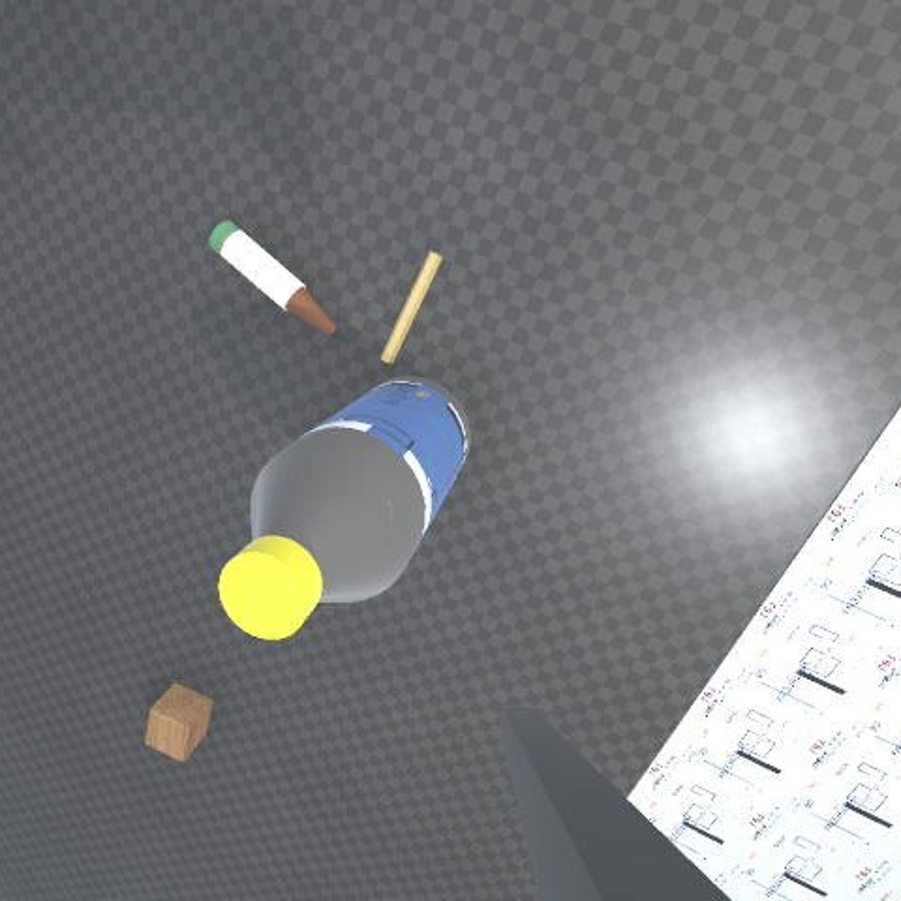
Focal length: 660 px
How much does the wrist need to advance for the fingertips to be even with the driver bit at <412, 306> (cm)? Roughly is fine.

Still 26 cm.

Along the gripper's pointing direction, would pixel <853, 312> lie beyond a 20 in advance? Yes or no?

no

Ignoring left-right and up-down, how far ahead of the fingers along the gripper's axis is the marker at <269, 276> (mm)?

The marker at <269, 276>: 273 mm.

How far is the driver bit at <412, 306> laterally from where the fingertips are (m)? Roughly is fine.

Approximately 0.05 m to the right.

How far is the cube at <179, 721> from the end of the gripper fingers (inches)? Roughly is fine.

Close to 16 in.

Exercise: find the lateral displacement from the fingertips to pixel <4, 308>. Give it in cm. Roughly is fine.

22 cm to the left to line up with pixel <4, 308>.

